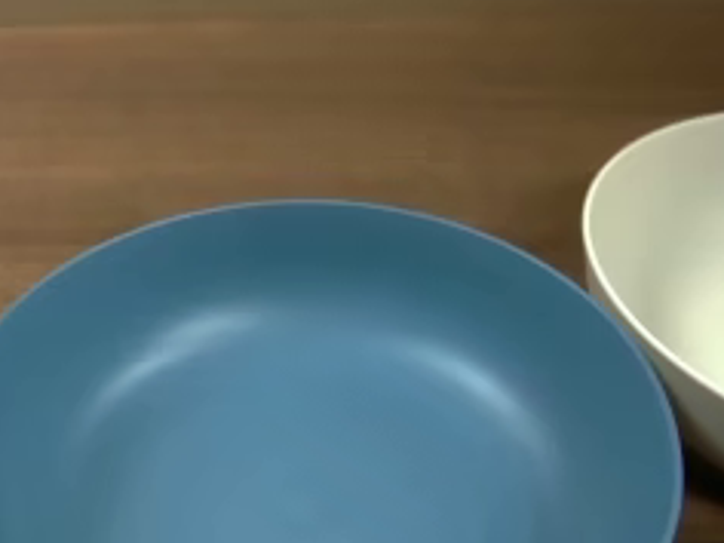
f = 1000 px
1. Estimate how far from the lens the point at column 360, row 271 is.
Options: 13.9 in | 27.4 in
13.9 in
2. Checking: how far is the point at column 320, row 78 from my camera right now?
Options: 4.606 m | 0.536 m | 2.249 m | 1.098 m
0.536 m
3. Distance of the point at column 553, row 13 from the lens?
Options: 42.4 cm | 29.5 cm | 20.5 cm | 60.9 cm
60.9 cm
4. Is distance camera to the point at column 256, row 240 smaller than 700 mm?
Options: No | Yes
Yes
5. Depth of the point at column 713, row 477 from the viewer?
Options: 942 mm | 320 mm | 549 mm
320 mm
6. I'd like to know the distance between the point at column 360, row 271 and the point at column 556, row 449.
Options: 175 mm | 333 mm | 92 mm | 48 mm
92 mm
